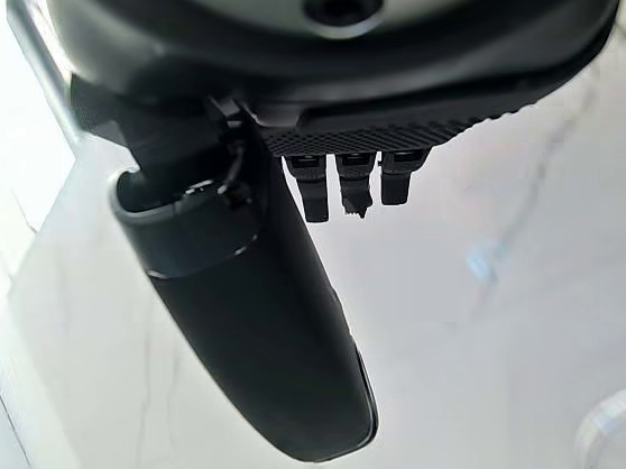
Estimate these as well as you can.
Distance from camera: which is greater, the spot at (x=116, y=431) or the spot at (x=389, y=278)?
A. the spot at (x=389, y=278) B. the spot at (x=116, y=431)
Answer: B. the spot at (x=116, y=431)
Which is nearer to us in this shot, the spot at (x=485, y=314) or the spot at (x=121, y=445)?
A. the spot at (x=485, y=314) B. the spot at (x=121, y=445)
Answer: A. the spot at (x=485, y=314)
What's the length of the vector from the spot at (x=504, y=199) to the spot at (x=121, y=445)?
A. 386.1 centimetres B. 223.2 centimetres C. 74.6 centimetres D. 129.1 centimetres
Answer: D. 129.1 centimetres
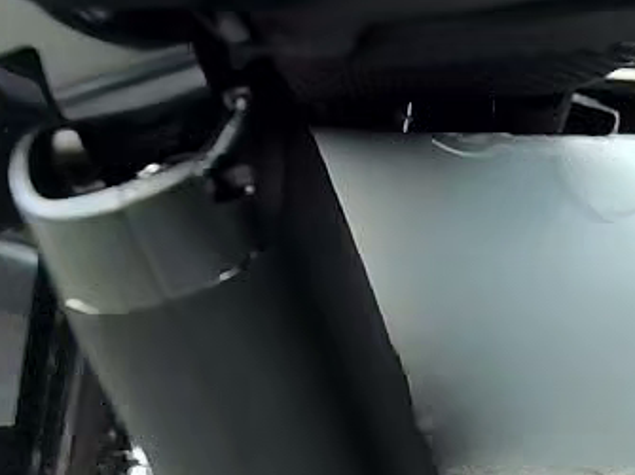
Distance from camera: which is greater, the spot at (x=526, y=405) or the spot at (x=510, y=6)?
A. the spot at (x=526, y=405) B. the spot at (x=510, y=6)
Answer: A. the spot at (x=526, y=405)
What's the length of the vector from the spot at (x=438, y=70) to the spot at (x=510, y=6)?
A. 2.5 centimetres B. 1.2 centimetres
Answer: A. 2.5 centimetres
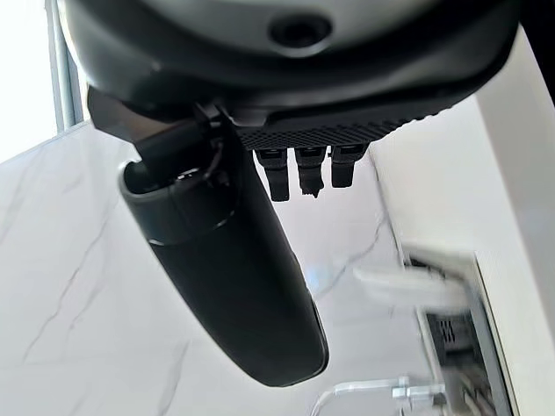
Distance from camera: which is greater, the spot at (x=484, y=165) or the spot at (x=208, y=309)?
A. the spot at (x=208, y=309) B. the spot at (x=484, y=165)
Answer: B. the spot at (x=484, y=165)
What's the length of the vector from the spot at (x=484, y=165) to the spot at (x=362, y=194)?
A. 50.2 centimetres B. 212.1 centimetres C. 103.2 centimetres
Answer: A. 50.2 centimetres
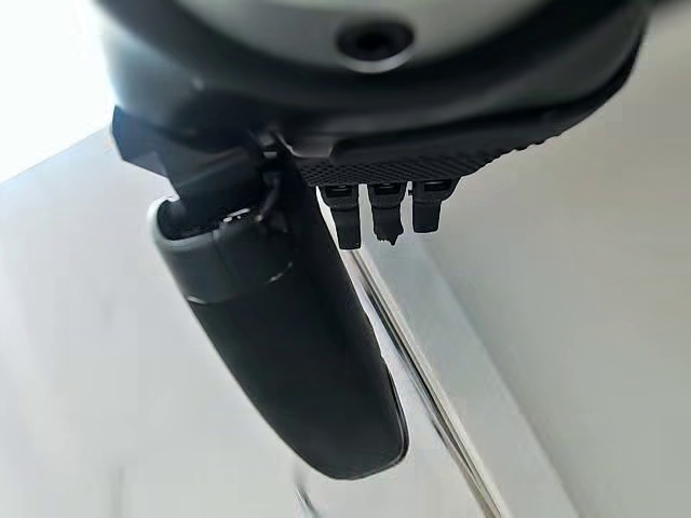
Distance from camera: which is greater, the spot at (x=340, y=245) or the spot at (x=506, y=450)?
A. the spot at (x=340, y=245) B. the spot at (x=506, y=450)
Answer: B. the spot at (x=506, y=450)
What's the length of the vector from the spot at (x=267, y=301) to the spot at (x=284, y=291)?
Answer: 0.4 centimetres
